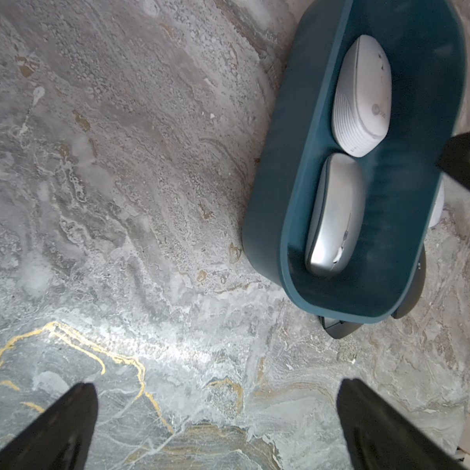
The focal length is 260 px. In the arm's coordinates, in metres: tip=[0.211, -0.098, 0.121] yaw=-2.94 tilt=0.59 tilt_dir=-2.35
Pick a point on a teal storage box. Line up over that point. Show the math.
Teal storage box: pixel (416, 28)
Spot straight below the gripper: (144, 294)
Gap right in the image ~ 0.211 m
Gap up in the image ~ 0.188 m
Image right, in the arm's axes = (cos(yaw), sin(yaw)) = (cos(-2.94), sin(-2.94)) = (-0.980, -0.200)
Image up, in the arm's axes = (-sin(yaw), cos(yaw)) = (0.200, -0.980)
Move = gap right * image right + gap up * image up = 0.211 * (-0.980, -0.200) + 0.188 * (0.200, -0.980) = (-0.169, -0.226) m
Goal = tip + move = (0.211, -0.098) + (-0.169, -0.226) = (0.042, -0.324) m
Distance to move = sqrt((-0.169)**2 + (-0.226)**2) = 0.282 m
Already lined up (within 0.02 m)? 0.282 >= 0.02, so no
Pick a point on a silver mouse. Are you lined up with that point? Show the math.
Silver mouse: pixel (340, 196)
Spot straight below the gripper: (144, 294)
Gap right in the image ~ 0.167 m
Gap up in the image ~ 0.063 m
Image right, in the arm's axes = (cos(yaw), sin(yaw)) = (cos(-2.94), sin(-2.94)) = (-0.980, -0.200)
Image up, in the arm's axes = (-sin(yaw), cos(yaw)) = (0.200, -0.980)
Move = gap right * image right + gap up * image up = 0.167 * (-0.980, -0.200) + 0.063 * (0.200, -0.980) = (-0.151, -0.095) m
Goal = tip + move = (0.211, -0.098) + (-0.151, -0.095) = (0.060, -0.193) m
Distance to move = sqrt((-0.151)**2 + (-0.095)**2) = 0.178 m
Lined up (within 0.02 m)? 0.178 >= 0.02, so no
